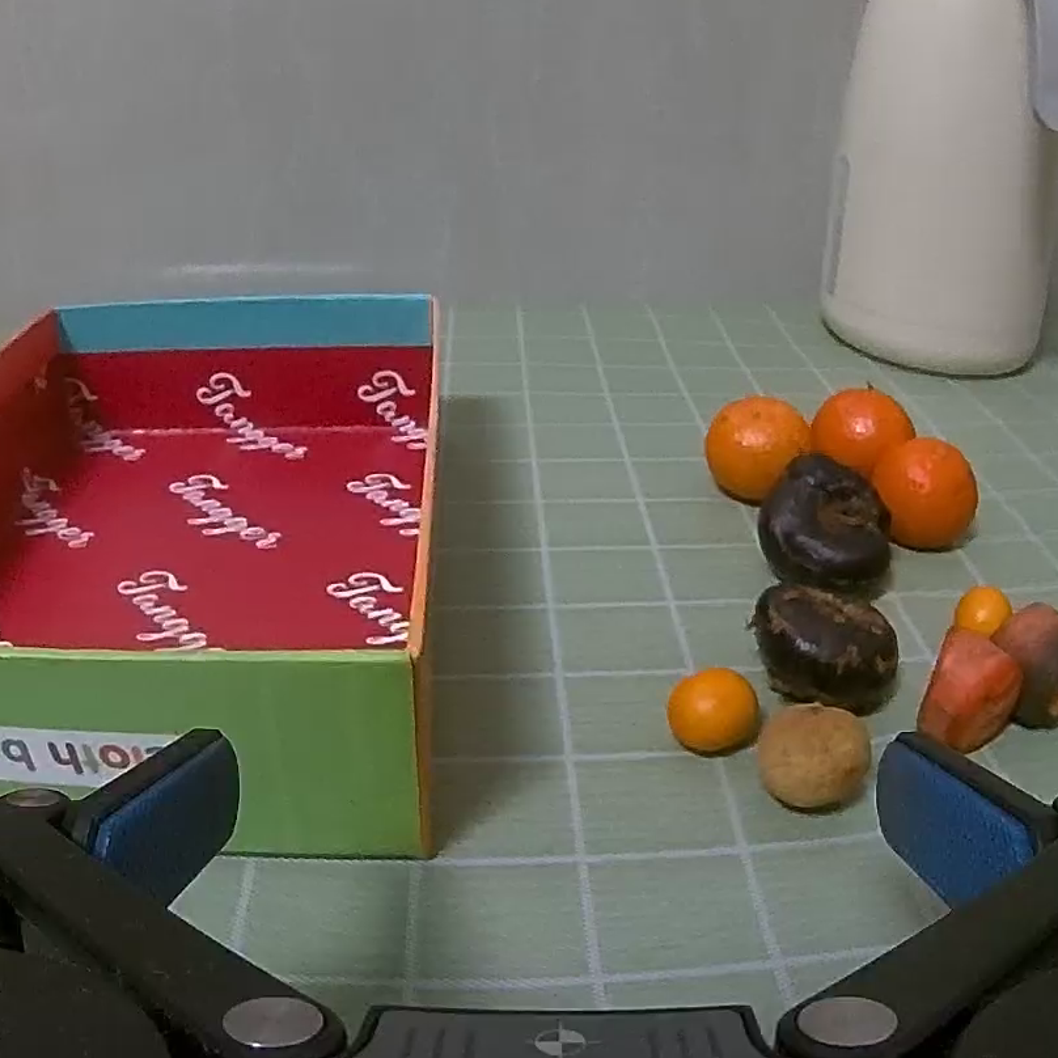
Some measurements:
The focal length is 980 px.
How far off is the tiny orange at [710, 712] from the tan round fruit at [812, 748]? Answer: Somewhere around 3.0 cm.
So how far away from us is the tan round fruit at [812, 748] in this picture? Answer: The depth is 21.0 cm.
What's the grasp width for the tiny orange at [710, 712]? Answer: About 2.3 cm, judging by the image.
